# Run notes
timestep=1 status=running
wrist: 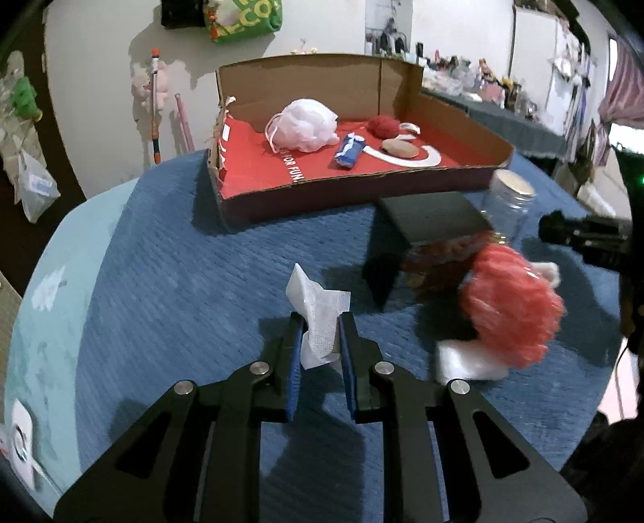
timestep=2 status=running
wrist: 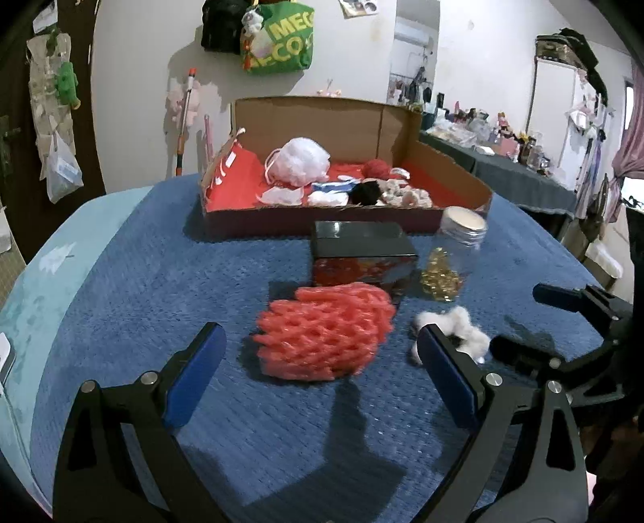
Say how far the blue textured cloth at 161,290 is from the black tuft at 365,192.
10.2 inches
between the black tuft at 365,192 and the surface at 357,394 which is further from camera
The black tuft at 365,192
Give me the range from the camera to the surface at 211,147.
43.7 inches
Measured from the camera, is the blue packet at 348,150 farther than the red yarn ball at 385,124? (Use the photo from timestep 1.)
No
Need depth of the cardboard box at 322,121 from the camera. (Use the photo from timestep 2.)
16.4 inches
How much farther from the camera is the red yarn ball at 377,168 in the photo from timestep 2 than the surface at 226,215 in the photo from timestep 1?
8.5 inches
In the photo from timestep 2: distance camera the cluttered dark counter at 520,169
33.5 inches
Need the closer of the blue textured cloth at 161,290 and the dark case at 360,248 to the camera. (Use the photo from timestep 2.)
The dark case
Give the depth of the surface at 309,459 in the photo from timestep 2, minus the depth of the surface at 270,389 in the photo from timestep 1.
1.2 inches
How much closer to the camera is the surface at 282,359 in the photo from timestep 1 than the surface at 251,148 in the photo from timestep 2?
13.5 inches
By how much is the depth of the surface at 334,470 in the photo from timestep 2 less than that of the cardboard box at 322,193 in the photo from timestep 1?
4.4 inches
